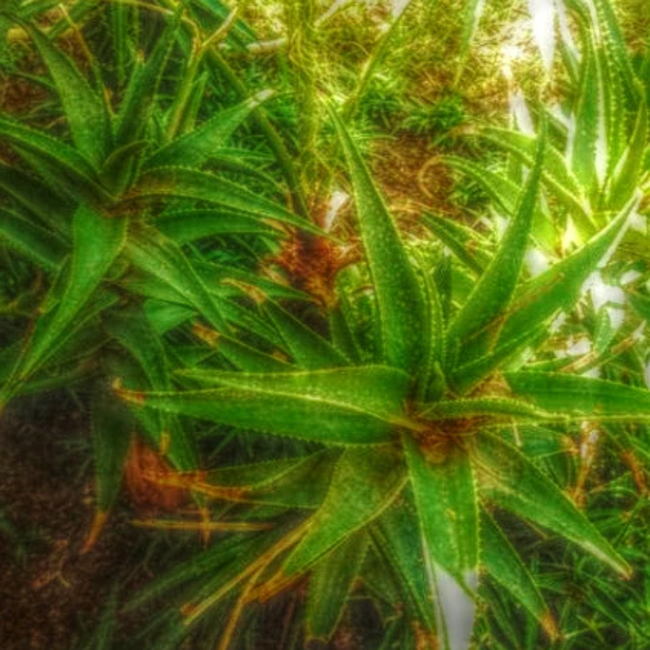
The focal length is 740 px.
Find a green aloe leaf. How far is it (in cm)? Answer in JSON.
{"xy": [295, 401], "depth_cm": 59.9}
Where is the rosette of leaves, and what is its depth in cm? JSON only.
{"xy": [409, 431], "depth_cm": 67.4}
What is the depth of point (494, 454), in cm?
69.7
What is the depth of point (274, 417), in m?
0.60
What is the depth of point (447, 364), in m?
0.72
